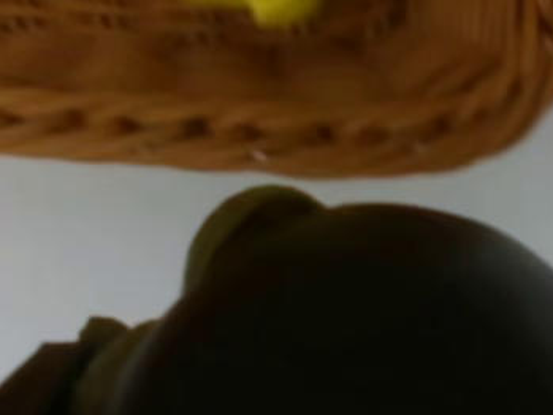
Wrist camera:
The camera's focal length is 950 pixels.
Work out how far point (27, 38) is from the camera's viewpoint. (Unit: cm)
25.1 cm
What's the length of the vector from point (224, 106) to point (487, 118) (cm)?
5.4 cm
Point (336, 18) vs point (480, 40), which is nearer the lens?
Point (480, 40)
